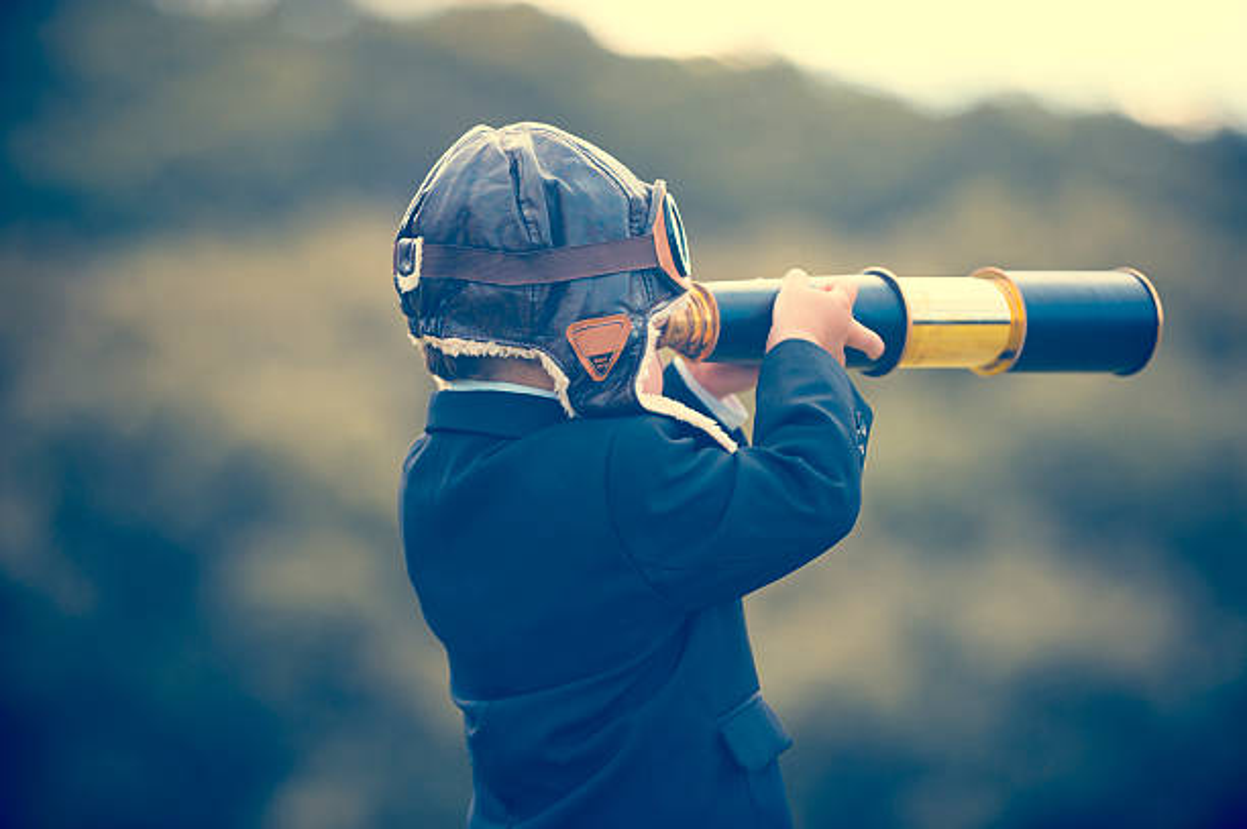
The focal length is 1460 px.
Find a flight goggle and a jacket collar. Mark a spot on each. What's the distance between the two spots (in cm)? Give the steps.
Flight goggle: at (553, 259), depth ≈ 96.8 cm
Jacket collar: at (492, 412), depth ≈ 99.5 cm
Gap across the image ≈ 11.0 cm
Depth gap = 99.5 − 96.8 = 2.7 cm
Straight-line distance = √(gap across the image² + depth gap²) = √(11.0² + 2.7²) = 11.3 cm
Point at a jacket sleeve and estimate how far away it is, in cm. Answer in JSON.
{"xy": [742, 489], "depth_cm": 94.1}
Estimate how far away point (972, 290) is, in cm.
122.3
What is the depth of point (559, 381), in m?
0.984
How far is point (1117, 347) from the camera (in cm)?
122.5
